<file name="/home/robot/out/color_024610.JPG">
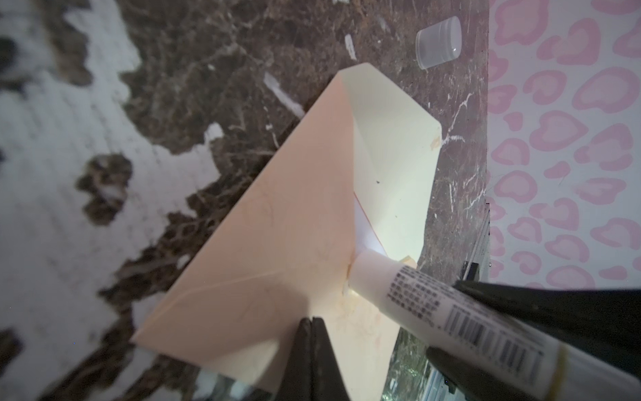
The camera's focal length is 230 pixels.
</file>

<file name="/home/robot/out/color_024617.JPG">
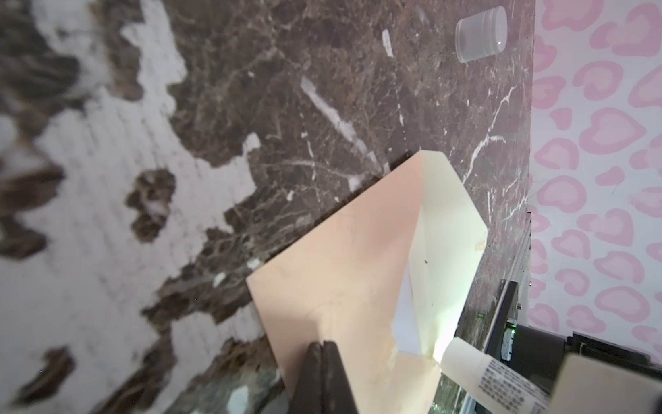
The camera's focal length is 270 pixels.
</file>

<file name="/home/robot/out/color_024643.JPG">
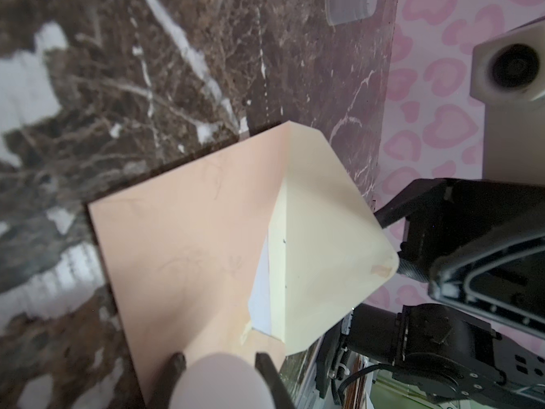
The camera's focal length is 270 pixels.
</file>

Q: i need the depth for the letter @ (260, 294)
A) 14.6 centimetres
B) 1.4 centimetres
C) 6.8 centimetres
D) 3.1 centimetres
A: A)
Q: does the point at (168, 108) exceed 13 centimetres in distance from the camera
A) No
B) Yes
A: A)
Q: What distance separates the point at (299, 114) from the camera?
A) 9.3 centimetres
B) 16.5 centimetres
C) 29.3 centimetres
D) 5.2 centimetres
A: B)
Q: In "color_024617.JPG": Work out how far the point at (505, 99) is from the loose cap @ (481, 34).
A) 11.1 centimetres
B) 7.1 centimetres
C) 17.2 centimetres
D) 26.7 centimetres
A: C)
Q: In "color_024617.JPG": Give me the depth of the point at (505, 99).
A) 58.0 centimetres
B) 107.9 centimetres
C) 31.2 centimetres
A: C)
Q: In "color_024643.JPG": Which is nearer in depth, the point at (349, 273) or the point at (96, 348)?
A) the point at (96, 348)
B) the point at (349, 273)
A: A)
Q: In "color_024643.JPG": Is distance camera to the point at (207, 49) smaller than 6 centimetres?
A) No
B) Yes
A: A)
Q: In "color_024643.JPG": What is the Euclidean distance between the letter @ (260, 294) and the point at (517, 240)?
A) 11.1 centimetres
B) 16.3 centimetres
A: A)
